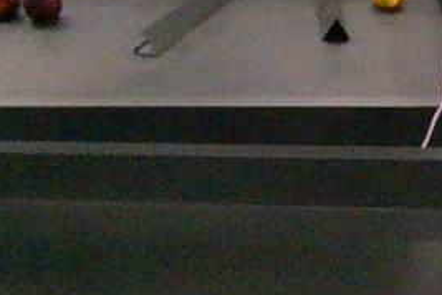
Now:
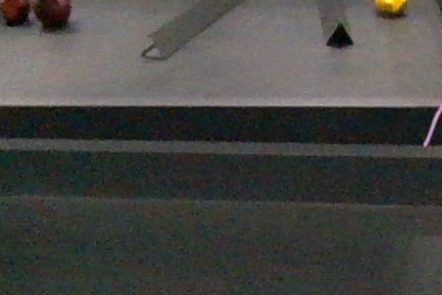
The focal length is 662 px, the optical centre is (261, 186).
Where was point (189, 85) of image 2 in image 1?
[183, 83]
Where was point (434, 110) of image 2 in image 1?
[433, 109]
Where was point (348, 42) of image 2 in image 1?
[344, 38]
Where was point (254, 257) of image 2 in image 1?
[249, 263]
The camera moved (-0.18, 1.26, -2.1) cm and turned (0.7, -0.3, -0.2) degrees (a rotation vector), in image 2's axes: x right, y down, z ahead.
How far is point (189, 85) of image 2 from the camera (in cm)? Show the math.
Match in image 1: (183, 83)
Lens distortion: small
Corrected for the turn = (183, 83) rotated by (-0.7, 0.3, 0.2) degrees = (187, 91)
Parallax in y = 91 - 85 = 6 px, too small to triangulate
Depth: about 107.6 cm
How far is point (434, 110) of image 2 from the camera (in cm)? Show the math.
Match in image 1: (433, 109)
Lens distortion: small
Corrected for the turn = (433, 109) rotated by (-0.7, 0.3, 0.2) degrees = (437, 118)
Parallax in y = 118 - 110 = 8 px, too small to triangulate
Depth: about 84.9 cm
